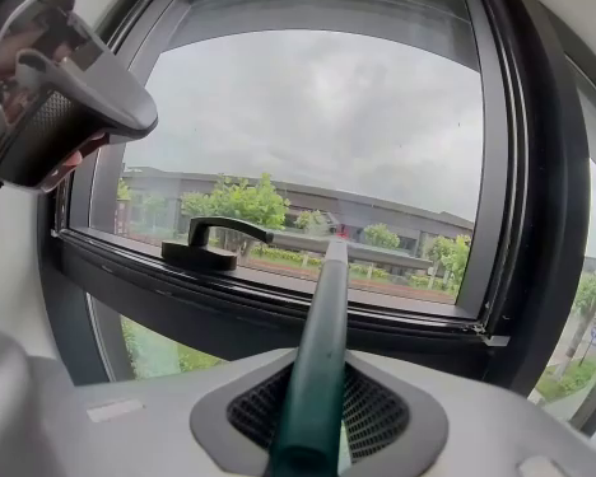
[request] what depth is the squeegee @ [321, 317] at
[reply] approx. 0.097 m
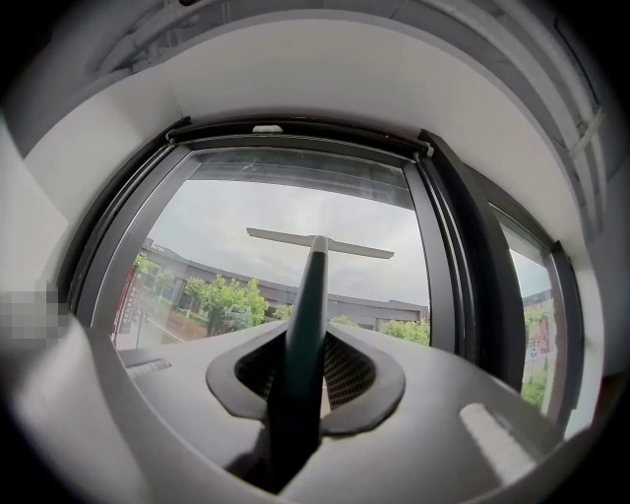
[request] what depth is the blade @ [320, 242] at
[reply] approx. 0.149 m
